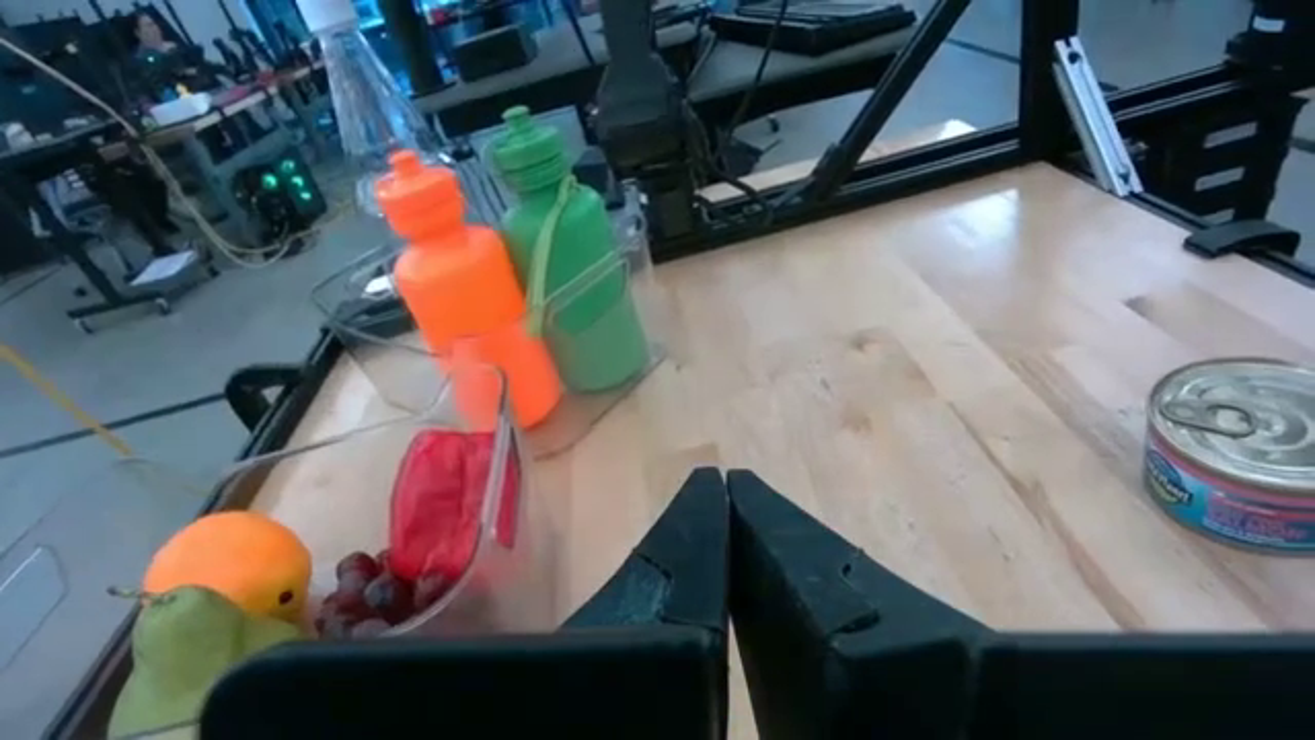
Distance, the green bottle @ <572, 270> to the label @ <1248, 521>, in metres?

Approx. 0.360 metres.

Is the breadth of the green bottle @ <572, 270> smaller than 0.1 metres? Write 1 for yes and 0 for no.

1

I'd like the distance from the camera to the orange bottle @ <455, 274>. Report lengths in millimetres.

Approx. 402 millimetres.

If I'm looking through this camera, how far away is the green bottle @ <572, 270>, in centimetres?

Approx. 42.7 centimetres.

